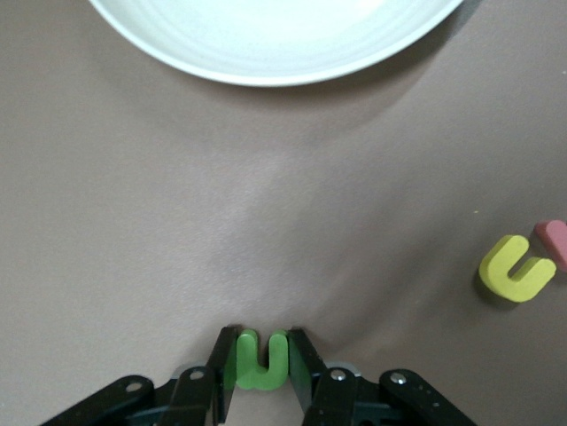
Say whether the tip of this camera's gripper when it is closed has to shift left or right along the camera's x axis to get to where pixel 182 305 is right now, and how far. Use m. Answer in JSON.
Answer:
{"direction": "left", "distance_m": 0.038}

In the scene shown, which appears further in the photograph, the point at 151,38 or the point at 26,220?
the point at 26,220

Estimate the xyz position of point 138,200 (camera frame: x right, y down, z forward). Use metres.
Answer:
(-0.070, -0.008, 0.163)

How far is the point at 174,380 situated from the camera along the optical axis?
0.407 ft

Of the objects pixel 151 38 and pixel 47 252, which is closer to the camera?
pixel 151 38

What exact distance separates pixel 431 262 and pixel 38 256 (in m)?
0.185

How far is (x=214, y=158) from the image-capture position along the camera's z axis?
161 mm

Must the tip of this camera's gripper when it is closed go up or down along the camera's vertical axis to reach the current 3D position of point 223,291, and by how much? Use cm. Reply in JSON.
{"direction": "up", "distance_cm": 2.8}

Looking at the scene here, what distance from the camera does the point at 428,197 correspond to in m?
0.152

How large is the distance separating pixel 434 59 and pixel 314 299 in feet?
0.398

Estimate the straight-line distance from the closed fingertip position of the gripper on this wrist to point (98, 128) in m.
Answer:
0.133

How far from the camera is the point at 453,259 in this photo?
151 mm

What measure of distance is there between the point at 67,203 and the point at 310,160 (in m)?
0.119

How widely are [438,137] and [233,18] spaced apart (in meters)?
0.108

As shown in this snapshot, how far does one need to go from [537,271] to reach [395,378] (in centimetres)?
8.1

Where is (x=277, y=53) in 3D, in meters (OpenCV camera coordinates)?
(-0.004, -0.071, 0.149)

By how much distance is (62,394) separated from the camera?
162 mm

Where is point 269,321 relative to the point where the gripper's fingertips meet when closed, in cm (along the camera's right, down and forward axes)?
(0.3, -1.5, -0.8)

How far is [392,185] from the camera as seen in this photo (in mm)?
154

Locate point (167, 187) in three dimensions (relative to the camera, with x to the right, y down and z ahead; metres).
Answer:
(-0.056, -0.014, 0.162)

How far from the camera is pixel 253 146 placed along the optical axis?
0.160 m

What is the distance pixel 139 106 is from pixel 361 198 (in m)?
0.115

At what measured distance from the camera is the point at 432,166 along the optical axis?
0.153 m

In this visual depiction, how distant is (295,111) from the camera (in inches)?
6.26
